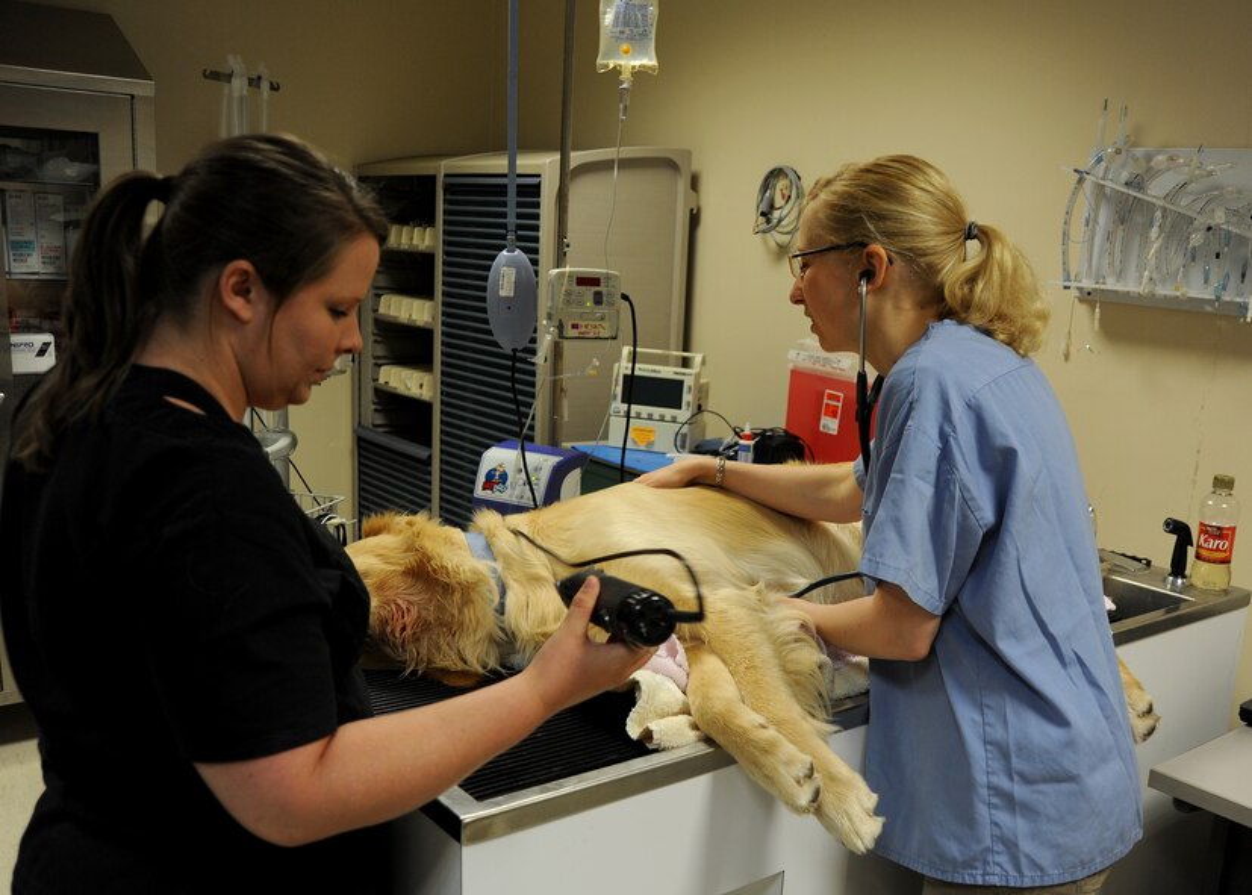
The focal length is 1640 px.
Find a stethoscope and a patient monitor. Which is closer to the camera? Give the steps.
Stethoscope: at (863, 385), depth ≈ 224.8 cm
Patient monitor: at (657, 400), depth ≈ 398.5 cm
Depths: 224.8 < 398.5
Closer: stethoscope
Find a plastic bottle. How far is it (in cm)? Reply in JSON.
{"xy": [1216, 536], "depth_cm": 284.1}
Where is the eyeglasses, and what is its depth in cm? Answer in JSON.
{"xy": [819, 250], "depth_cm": 215.3}
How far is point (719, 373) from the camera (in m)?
4.327
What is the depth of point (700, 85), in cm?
430.5
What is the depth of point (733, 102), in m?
4.186
